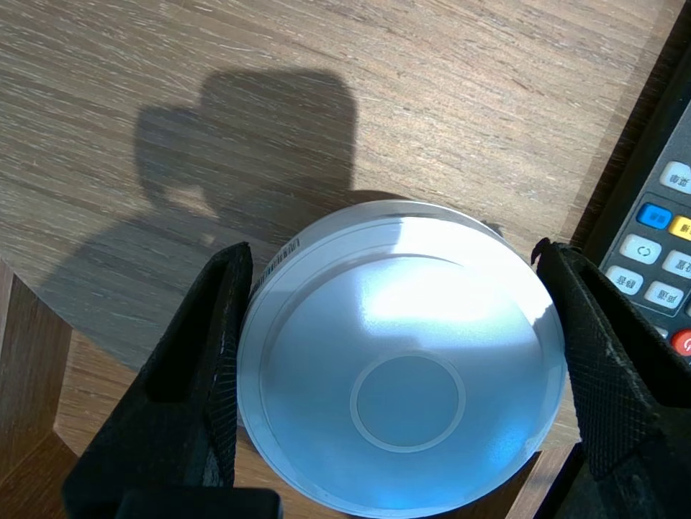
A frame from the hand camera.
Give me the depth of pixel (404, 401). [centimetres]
The camera is 9.3 cm from pixel (404, 401).
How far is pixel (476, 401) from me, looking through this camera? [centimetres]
Close to 9.4 cm.
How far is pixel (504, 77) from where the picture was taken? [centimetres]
Its depth is about 16.2 cm.
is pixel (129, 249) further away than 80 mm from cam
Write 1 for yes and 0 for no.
1
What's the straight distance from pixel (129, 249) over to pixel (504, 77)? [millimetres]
Best guess: 151 mm.
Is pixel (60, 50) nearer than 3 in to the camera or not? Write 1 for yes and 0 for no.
0
